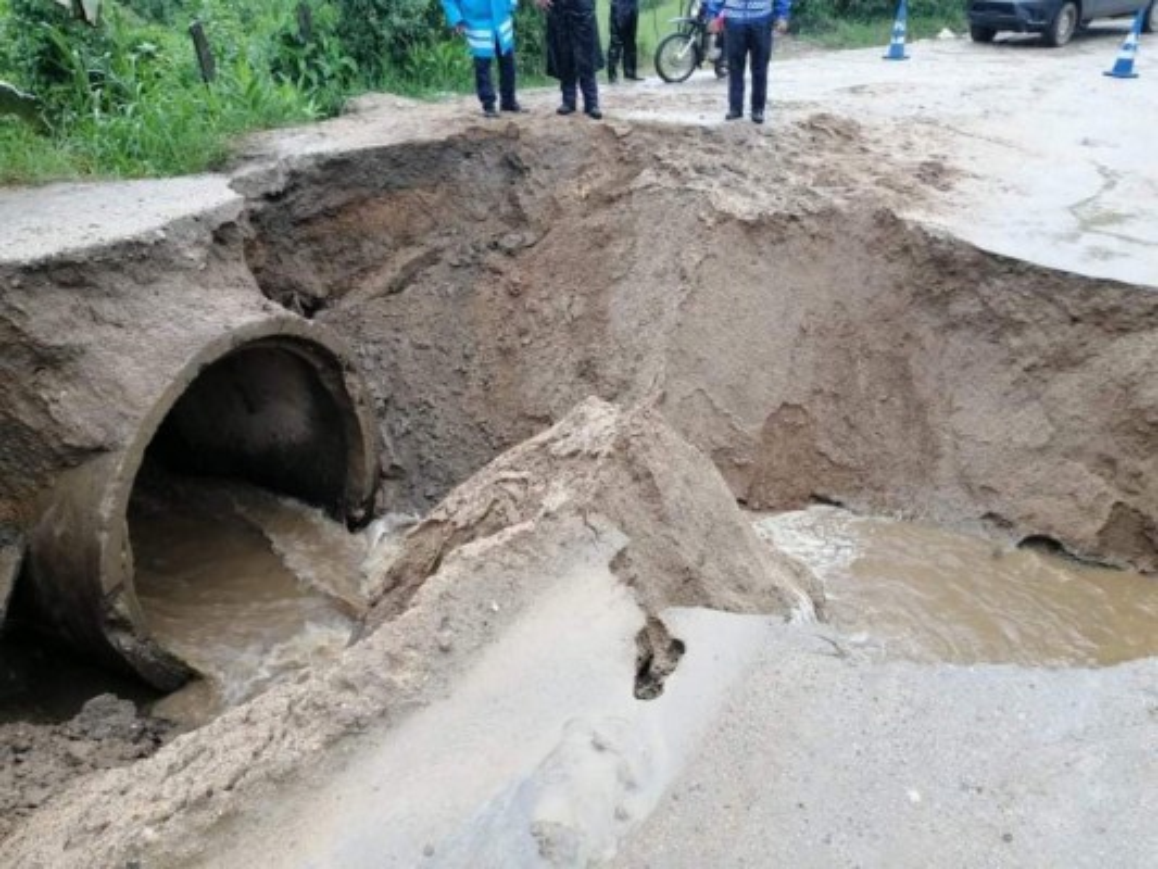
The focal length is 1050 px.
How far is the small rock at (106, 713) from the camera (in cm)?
507.4
